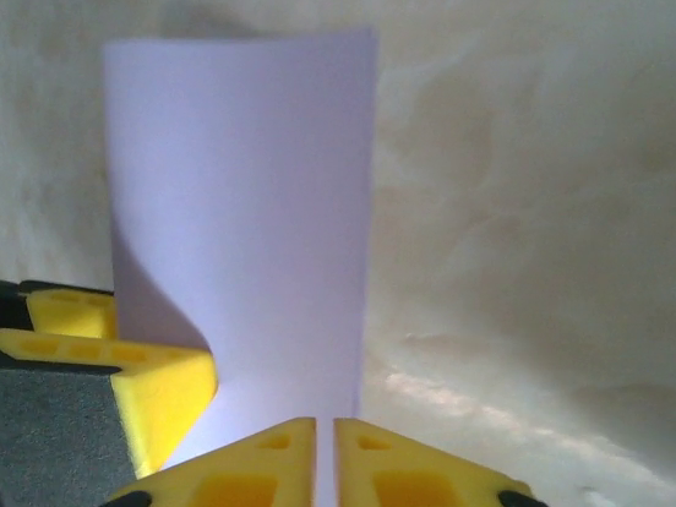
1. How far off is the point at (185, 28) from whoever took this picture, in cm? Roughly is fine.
about 16 centimetres
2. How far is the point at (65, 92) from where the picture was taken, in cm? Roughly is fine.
about 22 centimetres
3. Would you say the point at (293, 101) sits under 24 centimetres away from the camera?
yes
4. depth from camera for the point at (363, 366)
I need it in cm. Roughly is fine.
about 14 centimetres
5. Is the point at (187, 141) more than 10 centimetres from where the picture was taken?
yes
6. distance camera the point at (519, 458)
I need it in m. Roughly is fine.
about 0.11 metres
